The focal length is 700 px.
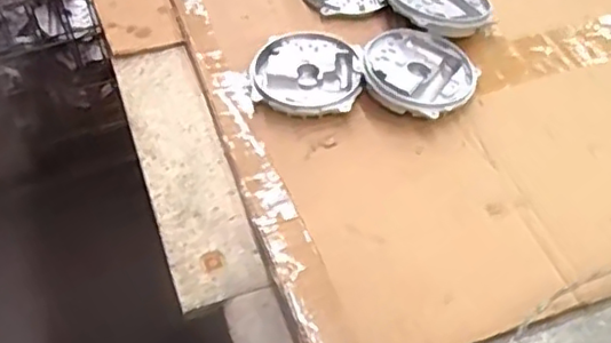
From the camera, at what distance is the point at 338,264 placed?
1.858 feet

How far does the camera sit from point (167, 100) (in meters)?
0.702

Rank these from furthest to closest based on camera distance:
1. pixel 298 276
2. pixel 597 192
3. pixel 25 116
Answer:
pixel 25 116 → pixel 597 192 → pixel 298 276

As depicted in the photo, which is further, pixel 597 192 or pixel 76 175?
pixel 76 175

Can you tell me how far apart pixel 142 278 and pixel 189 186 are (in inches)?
36.04

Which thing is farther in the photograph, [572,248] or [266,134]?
[266,134]

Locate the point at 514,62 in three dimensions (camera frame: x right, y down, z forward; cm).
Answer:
(21.3, -11.1, 72.2)

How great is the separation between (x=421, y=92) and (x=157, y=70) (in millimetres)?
274

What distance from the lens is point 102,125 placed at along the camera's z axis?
1444 millimetres

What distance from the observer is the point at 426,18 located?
2.322ft

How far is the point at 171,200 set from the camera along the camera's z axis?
0.618 metres

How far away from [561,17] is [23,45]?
3.118 feet

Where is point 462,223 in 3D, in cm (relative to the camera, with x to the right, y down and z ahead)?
(13.3, 4.4, 59.8)

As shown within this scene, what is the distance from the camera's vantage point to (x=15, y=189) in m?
1.431

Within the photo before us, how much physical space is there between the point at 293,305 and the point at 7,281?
109.6 cm

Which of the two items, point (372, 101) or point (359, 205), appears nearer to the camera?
point (359, 205)

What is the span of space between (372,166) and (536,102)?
183 millimetres

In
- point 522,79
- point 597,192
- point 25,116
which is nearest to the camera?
point 597,192

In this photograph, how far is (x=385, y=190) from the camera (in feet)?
2.025

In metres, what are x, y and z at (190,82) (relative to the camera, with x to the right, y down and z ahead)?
(-0.117, -0.090, 0.718)

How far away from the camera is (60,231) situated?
4.786 feet

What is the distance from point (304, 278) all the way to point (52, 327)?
42.14 inches

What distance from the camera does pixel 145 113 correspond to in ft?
2.260
